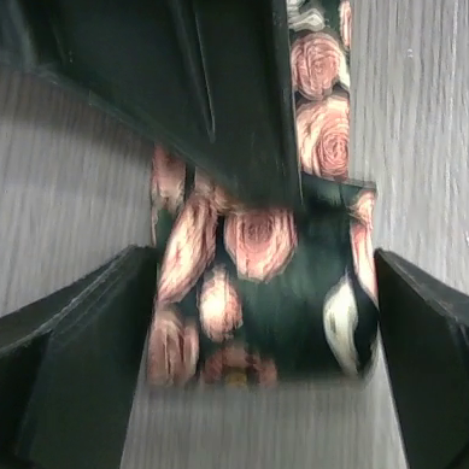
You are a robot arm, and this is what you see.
- Robot, how far are your fingertips from the small coil near x=262, y=310, in inches? Digits only.
= 0.7
